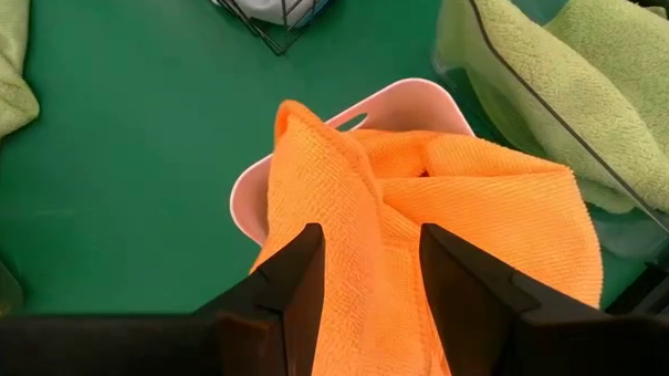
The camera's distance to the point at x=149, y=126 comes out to 29.0 centimetres.
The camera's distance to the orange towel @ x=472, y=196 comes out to 17.3 centimetres.
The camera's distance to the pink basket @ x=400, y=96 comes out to 21.0 centimetres.
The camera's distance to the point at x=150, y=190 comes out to 28.5 centimetres.
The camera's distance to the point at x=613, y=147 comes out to 21.4 centimetres.
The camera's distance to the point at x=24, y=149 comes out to 29.2 centimetres.
